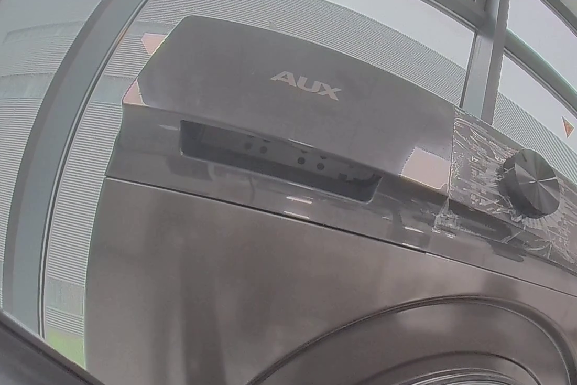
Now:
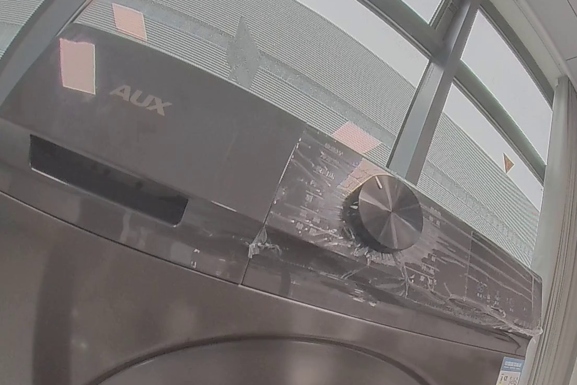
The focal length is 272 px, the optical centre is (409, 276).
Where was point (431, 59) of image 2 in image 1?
[476, 32]
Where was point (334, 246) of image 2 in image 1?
[499, 213]
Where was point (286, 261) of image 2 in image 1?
[462, 229]
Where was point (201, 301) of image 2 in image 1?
[394, 271]
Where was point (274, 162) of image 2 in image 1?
[442, 141]
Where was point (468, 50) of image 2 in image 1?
[510, 17]
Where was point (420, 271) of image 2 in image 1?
[558, 233]
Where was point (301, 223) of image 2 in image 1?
[473, 195]
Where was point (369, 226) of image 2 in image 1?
[527, 194]
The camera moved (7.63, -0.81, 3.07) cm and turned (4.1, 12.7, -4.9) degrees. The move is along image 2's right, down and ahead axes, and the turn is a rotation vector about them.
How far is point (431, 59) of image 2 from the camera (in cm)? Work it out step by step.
Match in image 1: (476, 32)
Lens distortion: too large to triangulate
Depth by eye ≈ 116.8 cm
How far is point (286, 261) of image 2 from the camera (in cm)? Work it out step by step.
Match in image 1: (462, 229)
Lens distortion: too large to triangulate
Depth by eye ≈ 16.4 cm
